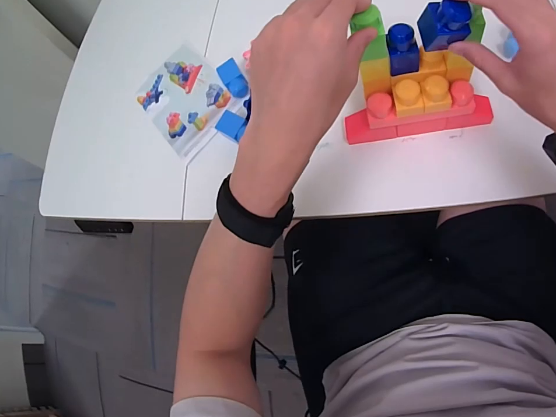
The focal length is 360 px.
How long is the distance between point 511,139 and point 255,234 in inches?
13.94

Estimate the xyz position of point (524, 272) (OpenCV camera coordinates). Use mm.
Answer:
(337, 105, 413)

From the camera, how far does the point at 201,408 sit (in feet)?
0.939

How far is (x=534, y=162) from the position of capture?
392mm

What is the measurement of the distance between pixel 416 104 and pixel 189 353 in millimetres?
364

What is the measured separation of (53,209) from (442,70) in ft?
2.444

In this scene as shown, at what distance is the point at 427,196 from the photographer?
43.1cm

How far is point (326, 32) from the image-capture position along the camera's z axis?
9.02 inches

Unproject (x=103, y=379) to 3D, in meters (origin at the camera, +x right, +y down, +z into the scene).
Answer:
(-0.832, 0.793, 1.366)

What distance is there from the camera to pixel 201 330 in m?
0.340

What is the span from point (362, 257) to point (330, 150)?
0.568 ft

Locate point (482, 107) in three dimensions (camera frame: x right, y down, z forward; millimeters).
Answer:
(256, -125, 386)

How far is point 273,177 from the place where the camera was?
27.4 cm

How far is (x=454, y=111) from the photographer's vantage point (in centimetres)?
36.3

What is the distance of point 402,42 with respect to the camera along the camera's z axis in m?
0.307

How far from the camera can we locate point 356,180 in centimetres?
44.9

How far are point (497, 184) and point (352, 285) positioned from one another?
9.79 inches
